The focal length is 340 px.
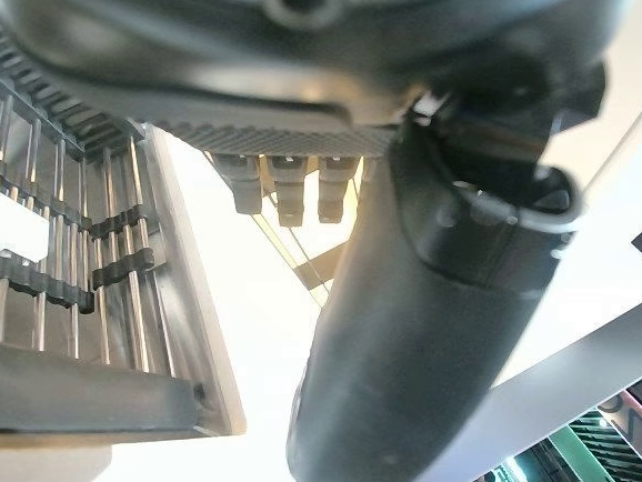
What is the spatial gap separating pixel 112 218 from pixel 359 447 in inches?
13.65

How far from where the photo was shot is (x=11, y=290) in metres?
0.235

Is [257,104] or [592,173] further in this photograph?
[592,173]

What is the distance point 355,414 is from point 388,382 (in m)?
0.015

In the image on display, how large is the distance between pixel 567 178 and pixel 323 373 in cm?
6.2

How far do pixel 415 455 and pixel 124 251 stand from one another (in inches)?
12.75

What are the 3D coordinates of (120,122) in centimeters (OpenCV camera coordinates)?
(-24.4, -14.4, 42.3)

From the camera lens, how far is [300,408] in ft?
0.294

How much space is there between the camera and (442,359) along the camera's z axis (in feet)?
0.195

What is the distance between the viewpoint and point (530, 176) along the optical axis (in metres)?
0.054

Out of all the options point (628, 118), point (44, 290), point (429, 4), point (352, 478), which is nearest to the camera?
point (429, 4)

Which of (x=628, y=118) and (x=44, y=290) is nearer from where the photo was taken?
(x=44, y=290)

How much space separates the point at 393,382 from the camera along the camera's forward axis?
66mm

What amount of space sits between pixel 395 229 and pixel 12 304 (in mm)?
285

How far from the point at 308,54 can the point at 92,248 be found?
1.152ft

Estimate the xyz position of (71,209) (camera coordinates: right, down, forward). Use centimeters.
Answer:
(-24.1, -3.0, 33.5)

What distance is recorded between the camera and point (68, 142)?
38.6 cm

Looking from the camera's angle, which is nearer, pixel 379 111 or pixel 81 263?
pixel 379 111

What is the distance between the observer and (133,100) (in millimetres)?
55

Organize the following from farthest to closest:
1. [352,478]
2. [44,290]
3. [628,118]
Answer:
[628,118] → [44,290] → [352,478]

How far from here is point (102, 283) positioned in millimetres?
303

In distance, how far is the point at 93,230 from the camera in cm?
33.9

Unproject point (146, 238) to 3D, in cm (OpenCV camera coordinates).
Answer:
(-16.3, -0.2, 32.1)
